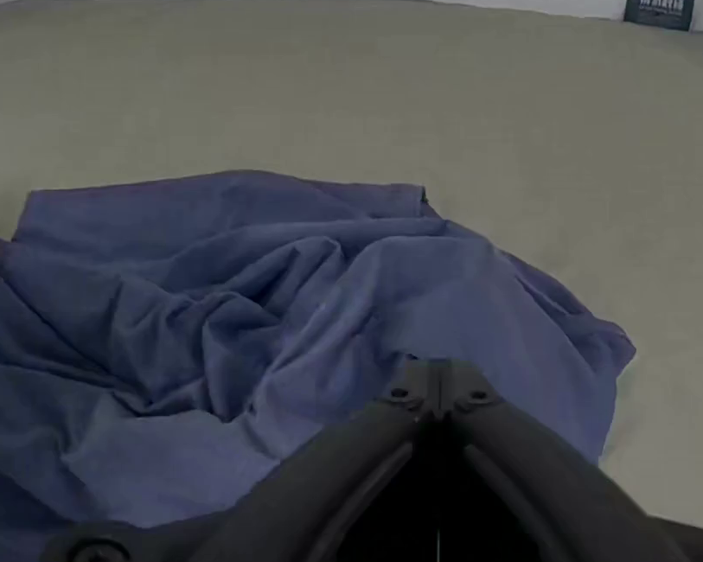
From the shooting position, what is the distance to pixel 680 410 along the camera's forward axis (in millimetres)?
250

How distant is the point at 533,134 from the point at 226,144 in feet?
1.049

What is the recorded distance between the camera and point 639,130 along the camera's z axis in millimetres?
474

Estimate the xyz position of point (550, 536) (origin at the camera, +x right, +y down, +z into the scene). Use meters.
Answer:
(0.025, 0.037, 0.060)

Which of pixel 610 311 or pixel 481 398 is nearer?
pixel 481 398

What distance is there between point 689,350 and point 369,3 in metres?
0.886

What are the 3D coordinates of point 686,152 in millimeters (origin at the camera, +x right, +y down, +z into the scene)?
(363, -124, 436)

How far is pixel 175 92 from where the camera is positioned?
56.3 cm

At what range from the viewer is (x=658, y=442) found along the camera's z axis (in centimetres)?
24.0

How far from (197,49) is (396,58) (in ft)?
1.018

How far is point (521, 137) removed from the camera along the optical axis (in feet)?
1.538

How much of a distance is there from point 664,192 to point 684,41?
64.4 centimetres

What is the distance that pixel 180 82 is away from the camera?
0.585 metres

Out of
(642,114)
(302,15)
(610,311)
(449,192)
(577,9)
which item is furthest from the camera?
(577,9)

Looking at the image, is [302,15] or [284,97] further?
[302,15]

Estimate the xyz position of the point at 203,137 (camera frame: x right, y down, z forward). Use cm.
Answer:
(-15.6, -13.9, 48.1)

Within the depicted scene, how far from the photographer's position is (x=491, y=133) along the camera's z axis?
47.6 centimetres

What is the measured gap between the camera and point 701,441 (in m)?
0.234

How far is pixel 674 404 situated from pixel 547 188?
22.3 cm

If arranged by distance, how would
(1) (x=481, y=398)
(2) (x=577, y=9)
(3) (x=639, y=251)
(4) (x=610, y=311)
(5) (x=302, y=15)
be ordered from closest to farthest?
(1) (x=481, y=398) → (4) (x=610, y=311) → (3) (x=639, y=251) → (5) (x=302, y=15) → (2) (x=577, y=9)

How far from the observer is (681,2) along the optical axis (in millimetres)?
826

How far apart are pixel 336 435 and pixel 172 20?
94.3 centimetres

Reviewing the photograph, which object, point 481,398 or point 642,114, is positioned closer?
point 481,398
